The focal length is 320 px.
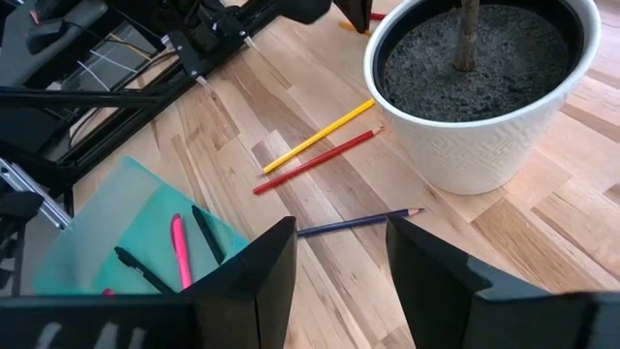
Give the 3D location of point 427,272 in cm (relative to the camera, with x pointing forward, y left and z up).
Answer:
(7.6, -2.7, -2.4)

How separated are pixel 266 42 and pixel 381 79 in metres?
0.37

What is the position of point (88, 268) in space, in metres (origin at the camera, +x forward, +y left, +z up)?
(0.432, 0.316, -0.129)

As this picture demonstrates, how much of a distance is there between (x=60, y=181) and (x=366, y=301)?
58.3 centimetres

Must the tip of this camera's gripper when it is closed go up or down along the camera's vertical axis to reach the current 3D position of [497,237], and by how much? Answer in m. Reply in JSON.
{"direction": "down", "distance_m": 0.035}

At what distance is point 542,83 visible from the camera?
0.19 meters

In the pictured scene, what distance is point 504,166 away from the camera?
228 millimetres

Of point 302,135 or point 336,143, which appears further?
point 302,135

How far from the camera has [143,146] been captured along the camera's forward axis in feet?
1.77

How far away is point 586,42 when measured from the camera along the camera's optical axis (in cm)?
17.0

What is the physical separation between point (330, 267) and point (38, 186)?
0.52 metres

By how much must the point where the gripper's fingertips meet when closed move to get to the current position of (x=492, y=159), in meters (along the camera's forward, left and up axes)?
(0.099, -0.108, 0.029)

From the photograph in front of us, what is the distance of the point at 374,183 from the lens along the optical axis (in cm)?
33.3

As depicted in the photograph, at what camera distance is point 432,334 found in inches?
2.92

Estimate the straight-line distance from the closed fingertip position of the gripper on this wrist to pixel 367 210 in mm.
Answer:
218

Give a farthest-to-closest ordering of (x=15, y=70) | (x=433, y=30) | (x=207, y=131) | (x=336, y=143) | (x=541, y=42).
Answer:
1. (x=15, y=70)
2. (x=207, y=131)
3. (x=336, y=143)
4. (x=433, y=30)
5. (x=541, y=42)

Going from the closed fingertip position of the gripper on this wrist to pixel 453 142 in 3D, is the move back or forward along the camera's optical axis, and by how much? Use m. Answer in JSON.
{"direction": "forward", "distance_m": 0.078}

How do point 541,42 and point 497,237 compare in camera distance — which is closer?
point 541,42

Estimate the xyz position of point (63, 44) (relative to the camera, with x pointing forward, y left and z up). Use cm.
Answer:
(79.0, 64.3, 33.4)

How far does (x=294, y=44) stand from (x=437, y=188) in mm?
336

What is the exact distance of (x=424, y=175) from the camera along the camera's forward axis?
0.999 feet

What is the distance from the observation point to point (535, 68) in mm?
193

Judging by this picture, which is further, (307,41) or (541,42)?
(307,41)

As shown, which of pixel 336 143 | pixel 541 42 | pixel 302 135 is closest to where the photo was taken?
pixel 541 42

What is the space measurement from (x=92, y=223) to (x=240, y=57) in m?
0.34

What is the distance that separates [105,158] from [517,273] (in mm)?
648

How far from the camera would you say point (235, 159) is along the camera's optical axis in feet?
1.43
